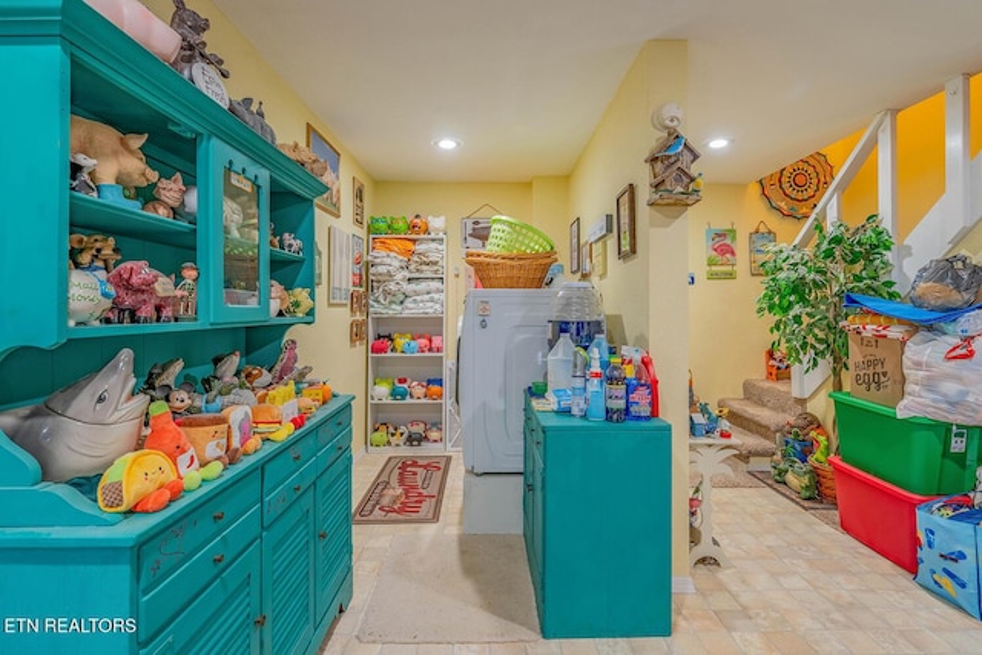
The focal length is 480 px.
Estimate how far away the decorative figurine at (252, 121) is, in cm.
164.0
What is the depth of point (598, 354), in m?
2.070
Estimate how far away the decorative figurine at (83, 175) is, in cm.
103.9
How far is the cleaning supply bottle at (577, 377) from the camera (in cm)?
204.9
